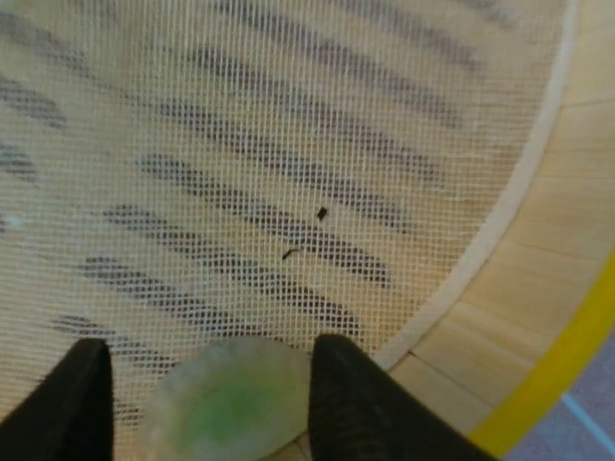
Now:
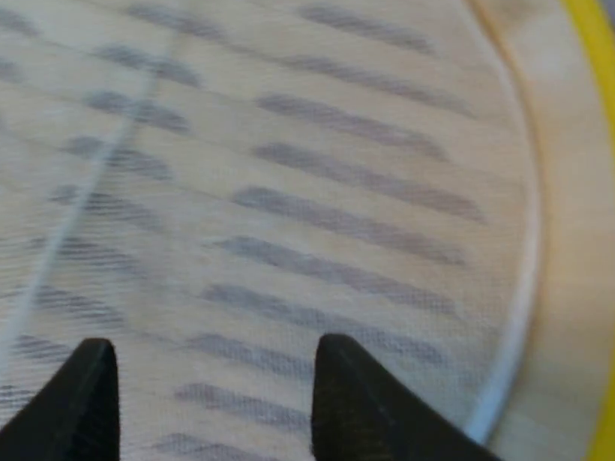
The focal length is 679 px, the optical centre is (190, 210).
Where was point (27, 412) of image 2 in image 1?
on the gripper
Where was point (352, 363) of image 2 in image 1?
on the gripper
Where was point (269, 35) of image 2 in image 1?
out of view
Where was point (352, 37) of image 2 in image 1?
out of view
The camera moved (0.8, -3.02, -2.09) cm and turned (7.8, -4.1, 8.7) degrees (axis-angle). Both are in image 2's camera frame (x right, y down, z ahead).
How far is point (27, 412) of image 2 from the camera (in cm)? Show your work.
Match in image 1: it moves with the camera, so can't triangulate
Depth by eye ≈ 9.0 cm
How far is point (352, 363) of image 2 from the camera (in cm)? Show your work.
Match in image 1: it moves with the camera, so can't triangulate
Depth by eye ≈ 10.1 cm
